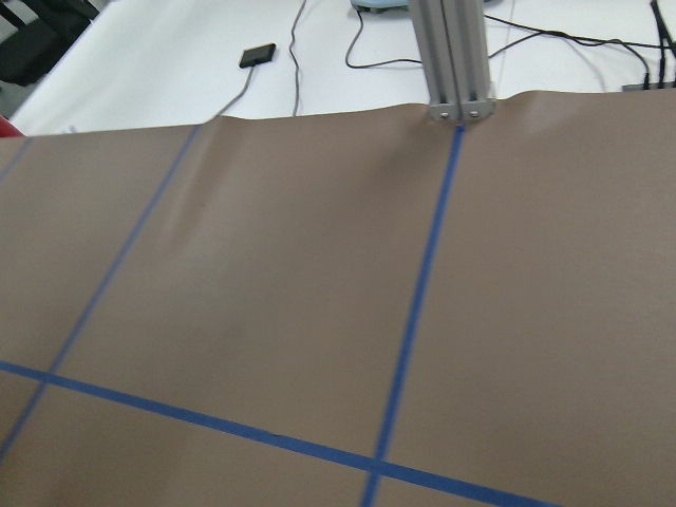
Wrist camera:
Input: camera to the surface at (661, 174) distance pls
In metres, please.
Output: approx. 0.427 m
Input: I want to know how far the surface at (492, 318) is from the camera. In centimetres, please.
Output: approx. 41.0 cm
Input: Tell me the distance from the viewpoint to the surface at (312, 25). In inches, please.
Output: approx. 38.5 in
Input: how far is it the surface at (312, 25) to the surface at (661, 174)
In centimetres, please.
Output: approx. 75.3 cm
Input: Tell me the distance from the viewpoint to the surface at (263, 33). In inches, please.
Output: approx. 40.6 in
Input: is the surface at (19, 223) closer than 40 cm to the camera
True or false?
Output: false
